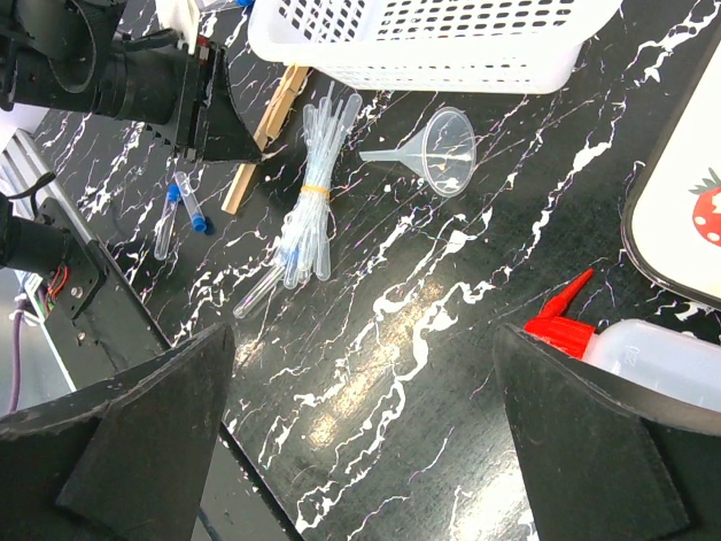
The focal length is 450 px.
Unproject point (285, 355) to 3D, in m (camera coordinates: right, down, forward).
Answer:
(-0.066, 0.074, 0.394)

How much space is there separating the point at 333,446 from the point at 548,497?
10.64 inches

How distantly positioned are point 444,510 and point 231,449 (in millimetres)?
196

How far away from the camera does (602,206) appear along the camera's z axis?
302mm

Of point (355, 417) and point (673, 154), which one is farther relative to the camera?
point (355, 417)

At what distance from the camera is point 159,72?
0.35m

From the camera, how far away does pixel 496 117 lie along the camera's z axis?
0.35 m

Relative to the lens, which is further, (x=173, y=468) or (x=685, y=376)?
(x=685, y=376)

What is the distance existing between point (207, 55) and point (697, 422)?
0.38 metres

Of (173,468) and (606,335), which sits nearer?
(173,468)

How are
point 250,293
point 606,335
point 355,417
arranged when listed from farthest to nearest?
1. point 250,293
2. point 355,417
3. point 606,335

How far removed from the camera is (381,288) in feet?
1.20

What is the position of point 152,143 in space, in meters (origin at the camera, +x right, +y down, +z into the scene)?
(-0.258, -0.158, 0.559)

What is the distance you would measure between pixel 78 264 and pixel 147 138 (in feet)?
0.58

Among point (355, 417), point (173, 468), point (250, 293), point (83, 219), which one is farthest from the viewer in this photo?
point (83, 219)

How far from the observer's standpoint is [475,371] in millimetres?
316

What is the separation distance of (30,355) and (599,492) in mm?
675

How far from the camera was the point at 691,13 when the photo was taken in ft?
1.00

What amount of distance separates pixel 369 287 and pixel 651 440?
1.009 feet

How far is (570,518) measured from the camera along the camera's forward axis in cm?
9.3

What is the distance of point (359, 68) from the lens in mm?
351

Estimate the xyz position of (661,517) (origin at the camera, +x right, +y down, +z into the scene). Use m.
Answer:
(0.045, 0.037, 0.065)

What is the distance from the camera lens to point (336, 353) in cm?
37.0
